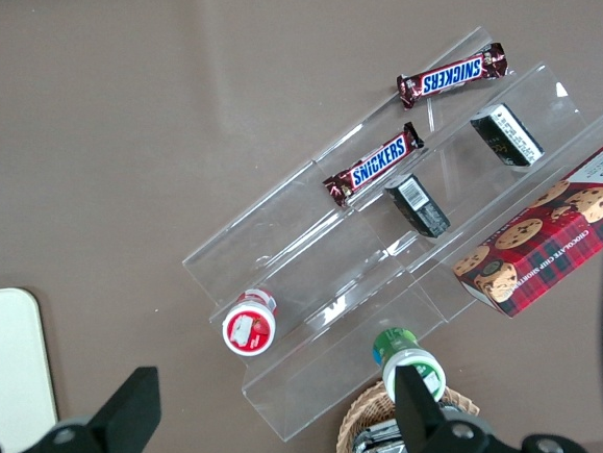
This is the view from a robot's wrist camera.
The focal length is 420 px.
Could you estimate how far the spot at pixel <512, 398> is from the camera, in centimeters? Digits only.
61.0
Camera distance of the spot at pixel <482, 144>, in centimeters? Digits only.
57.2
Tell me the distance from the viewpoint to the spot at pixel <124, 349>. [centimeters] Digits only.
60.1
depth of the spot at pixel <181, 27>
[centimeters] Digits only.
56.1
